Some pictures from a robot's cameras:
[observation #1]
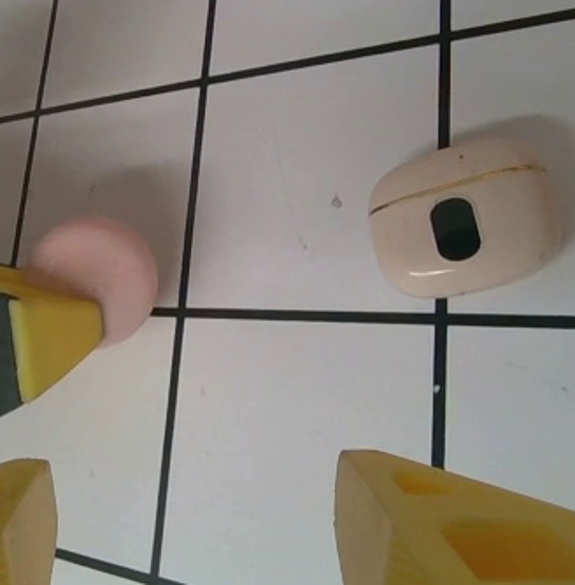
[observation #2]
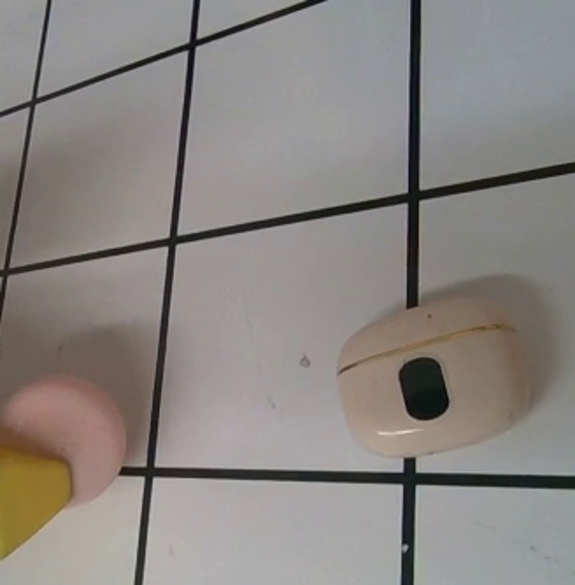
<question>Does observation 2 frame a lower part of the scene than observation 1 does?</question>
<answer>no</answer>
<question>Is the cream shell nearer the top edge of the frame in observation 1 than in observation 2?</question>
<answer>yes</answer>
